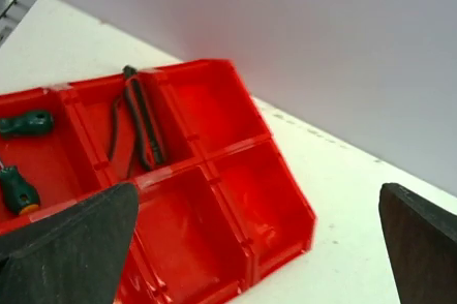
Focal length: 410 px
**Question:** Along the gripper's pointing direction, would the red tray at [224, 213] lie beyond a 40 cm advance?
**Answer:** No.

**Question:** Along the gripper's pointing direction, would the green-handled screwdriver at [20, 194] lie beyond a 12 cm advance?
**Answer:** Yes.

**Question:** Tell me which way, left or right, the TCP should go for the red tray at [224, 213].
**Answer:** Left.

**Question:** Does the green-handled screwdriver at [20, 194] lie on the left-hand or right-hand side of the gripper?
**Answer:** Left.

